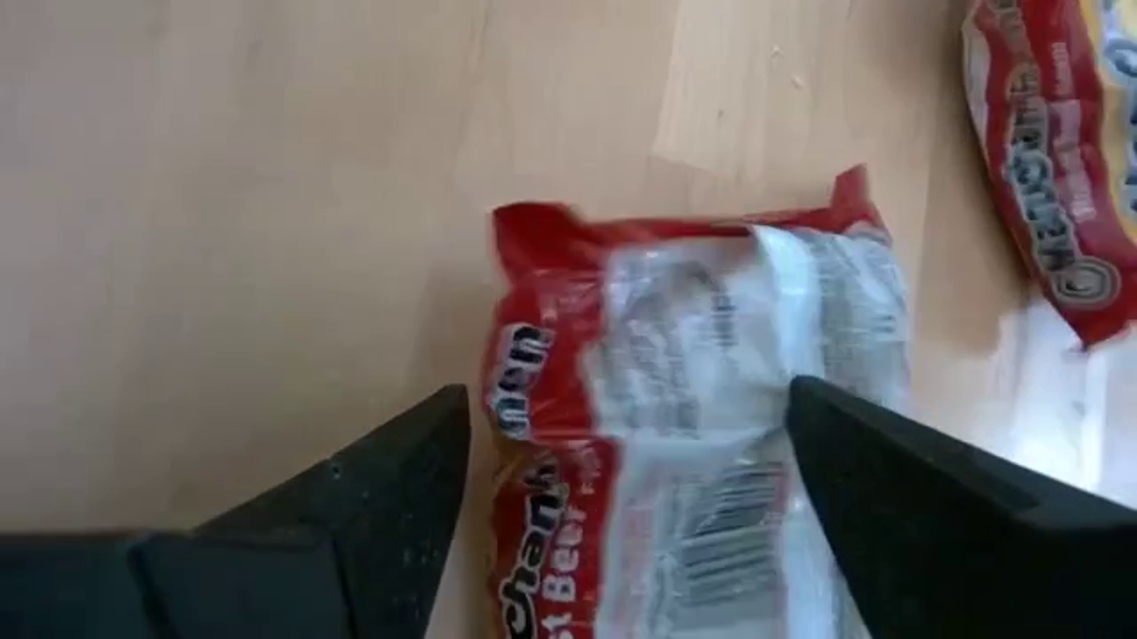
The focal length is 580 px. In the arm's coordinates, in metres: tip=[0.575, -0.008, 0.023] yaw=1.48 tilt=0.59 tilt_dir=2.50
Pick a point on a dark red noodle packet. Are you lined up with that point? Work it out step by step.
Dark red noodle packet: pixel (691, 391)
Going straight down, the gripper lands at: (620, 419)
Error right in the image ≈ 0.008 m
Error up in the image ≈ 0.005 m
Image right, in the arm's axes = (cos(yaw), sin(yaw)) = (cos(1.48), sin(1.48)) = (0.091, 0.996)
Image up, in the arm's axes = (-sin(yaw), cos(yaw)) = (-0.996, 0.091)
Move = error right × image right + error up × image up = 0.008 × (0.091, 0.996) + 0.005 × (-0.996, 0.091) = (-0.004, 0.008) m
Goal = tip + move = (0.575, -0.008) + (-0.004, 0.008) = (0.571, 0.000) m
Distance to move = √((-0.004)² + 0.008²) = 0.009 m
Lined up (within 0.02 m)? 0.009 < 0.02, so yes
